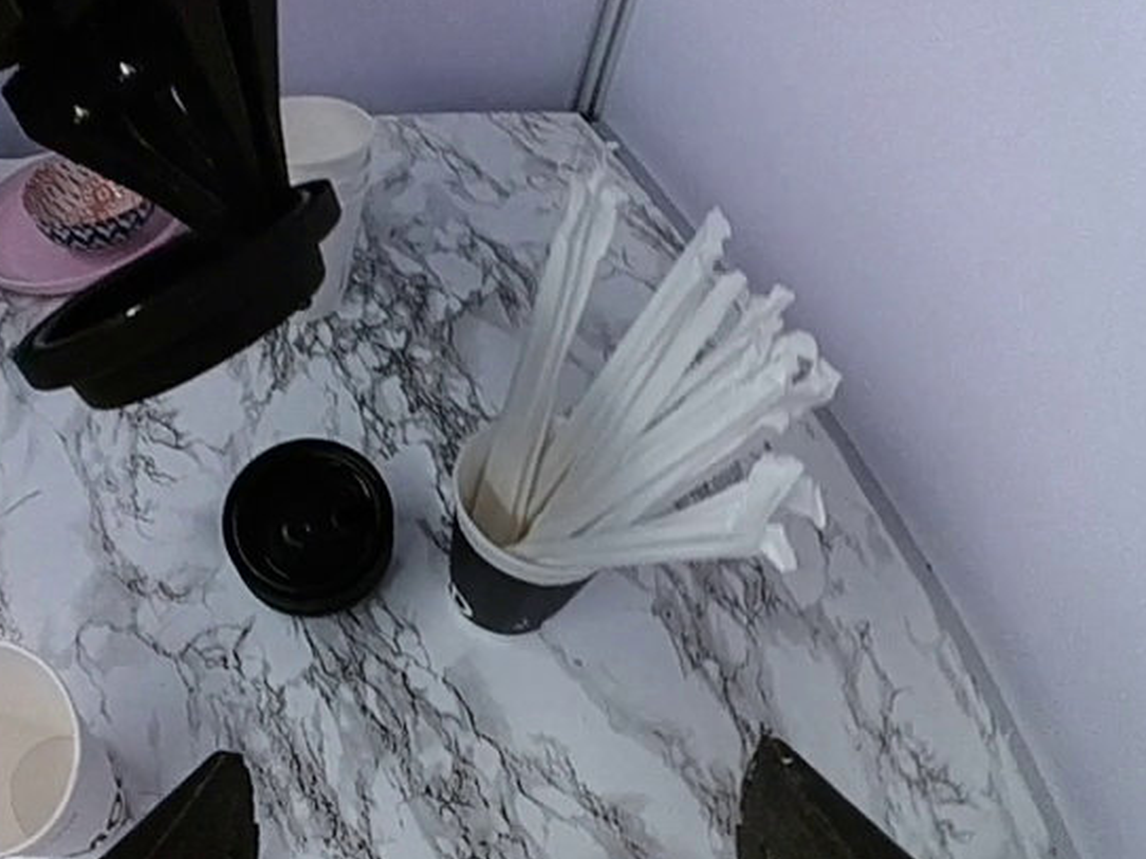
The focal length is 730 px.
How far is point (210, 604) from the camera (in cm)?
37.3
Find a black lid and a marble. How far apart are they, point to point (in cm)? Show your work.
Black lid: pixel (309, 504), depth ≈ 38.6 cm
Marble: pixel (451, 773), depth ≈ 34.4 cm
Difference across the image ≈ 15.5 cm
Depth difference = 38.6 - 34.4 = 4.2 cm
Distance = sqrt(difference across the image^2 + depth difference^2) = sqrt(15.5^2 + 4.2^2) = 16.1 cm
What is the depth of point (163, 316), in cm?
14.2
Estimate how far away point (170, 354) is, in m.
0.15
